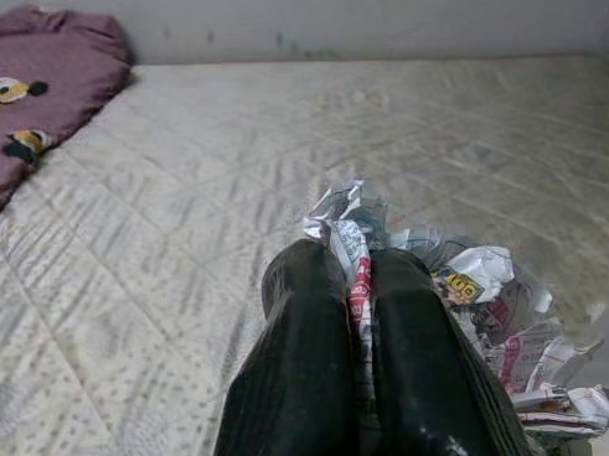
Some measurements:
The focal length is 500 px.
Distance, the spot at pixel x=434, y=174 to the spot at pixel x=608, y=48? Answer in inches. around 29.1 in
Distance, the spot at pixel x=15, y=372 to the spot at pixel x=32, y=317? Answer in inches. around 3.3 in
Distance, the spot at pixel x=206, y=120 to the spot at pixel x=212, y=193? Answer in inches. around 11.2 in
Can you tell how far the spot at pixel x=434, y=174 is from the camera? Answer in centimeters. around 81.7 cm
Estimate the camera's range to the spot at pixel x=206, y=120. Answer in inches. around 40.4 in
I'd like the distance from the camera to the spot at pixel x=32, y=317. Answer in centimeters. around 59.6 cm
